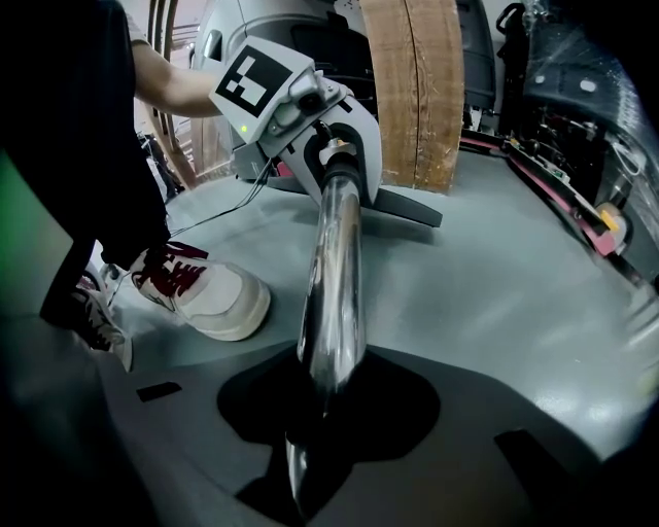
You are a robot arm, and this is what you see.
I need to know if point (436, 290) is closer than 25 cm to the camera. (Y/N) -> Y
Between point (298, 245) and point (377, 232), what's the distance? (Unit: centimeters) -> It comes to 12.8 cm.
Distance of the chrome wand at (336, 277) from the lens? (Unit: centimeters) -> About 9.0 cm.
